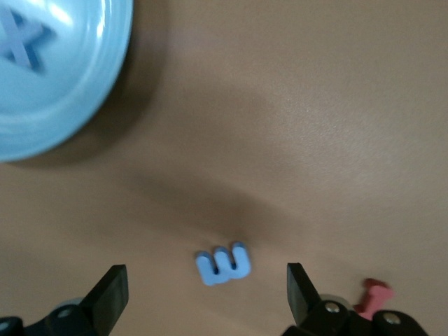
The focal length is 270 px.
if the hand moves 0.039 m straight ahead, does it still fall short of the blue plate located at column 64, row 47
No.
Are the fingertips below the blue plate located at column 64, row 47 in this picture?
Yes.
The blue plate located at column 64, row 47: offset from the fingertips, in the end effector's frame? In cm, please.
Left 9 cm, up 14 cm and forward 3 cm.
